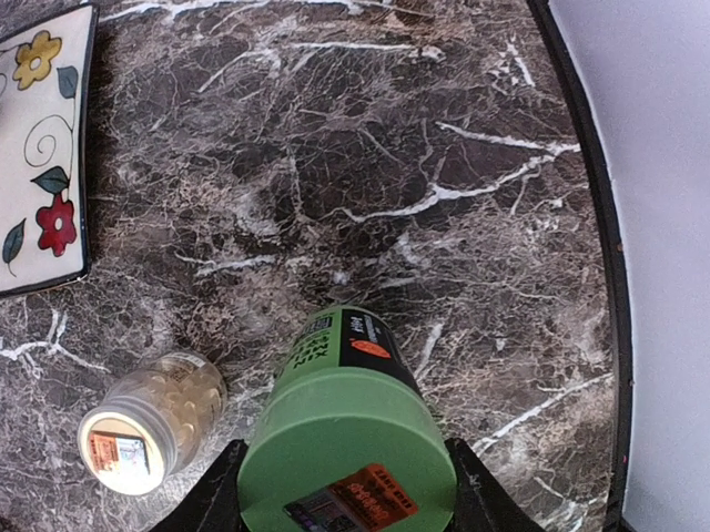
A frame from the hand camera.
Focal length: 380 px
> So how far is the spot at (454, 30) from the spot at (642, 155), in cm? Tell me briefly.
18 cm or so.
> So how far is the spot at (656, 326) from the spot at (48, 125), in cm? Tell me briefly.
50 cm or so.
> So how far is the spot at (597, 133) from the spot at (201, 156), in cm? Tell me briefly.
30 cm or so.
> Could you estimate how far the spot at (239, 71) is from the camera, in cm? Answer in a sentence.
Its depth is about 22 cm.
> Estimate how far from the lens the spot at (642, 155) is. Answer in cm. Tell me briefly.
Close to 24 cm.
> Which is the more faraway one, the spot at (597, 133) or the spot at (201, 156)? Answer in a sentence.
That's the spot at (597, 133).
